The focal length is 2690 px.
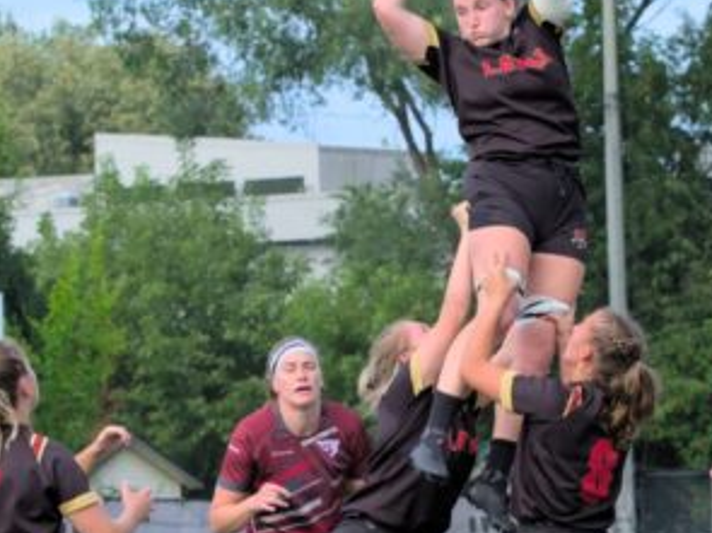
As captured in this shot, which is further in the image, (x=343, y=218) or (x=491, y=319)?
(x=343, y=218)

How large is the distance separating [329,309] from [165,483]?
33.9ft

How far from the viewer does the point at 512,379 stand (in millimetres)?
10625

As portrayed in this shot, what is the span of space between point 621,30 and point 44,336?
12913 mm

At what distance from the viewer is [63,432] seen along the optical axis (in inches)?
1881

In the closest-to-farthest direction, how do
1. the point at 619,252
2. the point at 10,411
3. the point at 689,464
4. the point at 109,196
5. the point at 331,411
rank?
the point at 10,411, the point at 331,411, the point at 619,252, the point at 689,464, the point at 109,196

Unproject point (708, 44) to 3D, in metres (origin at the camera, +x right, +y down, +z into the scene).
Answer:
(6.74, -4.25, 51.28)

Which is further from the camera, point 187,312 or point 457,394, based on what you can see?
point 187,312

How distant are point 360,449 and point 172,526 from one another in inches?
1015

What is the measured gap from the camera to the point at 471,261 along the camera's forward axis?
438 inches

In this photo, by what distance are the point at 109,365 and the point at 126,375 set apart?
5617mm

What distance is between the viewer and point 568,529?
10635 millimetres

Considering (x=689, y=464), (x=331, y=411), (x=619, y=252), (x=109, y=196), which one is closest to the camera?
(x=331, y=411)

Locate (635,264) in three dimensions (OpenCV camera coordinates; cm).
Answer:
(537, -4, 5162)

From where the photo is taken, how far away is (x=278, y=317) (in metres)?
56.0

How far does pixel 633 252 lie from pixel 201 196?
40.1 feet

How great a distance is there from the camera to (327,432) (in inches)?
484

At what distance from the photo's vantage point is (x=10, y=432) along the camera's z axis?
33.9 feet

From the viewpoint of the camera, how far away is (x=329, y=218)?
57.3 metres

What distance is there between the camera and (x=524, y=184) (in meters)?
11.2

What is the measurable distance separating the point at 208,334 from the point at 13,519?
46.6 m

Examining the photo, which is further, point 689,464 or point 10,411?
point 689,464

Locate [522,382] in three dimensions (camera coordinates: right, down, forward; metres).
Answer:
(0.66, 0.46, 10.62)
